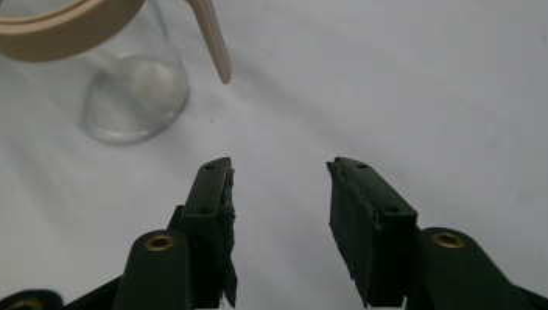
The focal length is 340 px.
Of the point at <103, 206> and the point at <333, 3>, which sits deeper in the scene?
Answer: The point at <333, 3>
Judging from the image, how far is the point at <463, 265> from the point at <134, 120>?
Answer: Approximately 18.5cm
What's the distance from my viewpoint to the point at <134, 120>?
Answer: Approximately 20.0cm
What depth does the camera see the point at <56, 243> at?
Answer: Approximately 17.5cm
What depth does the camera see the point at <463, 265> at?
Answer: Approximately 6.4cm
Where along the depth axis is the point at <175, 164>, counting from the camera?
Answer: Approximately 19.6cm
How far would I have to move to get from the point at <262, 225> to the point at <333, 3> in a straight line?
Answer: Approximately 17.7cm
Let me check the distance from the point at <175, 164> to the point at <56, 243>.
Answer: Approximately 7.6cm
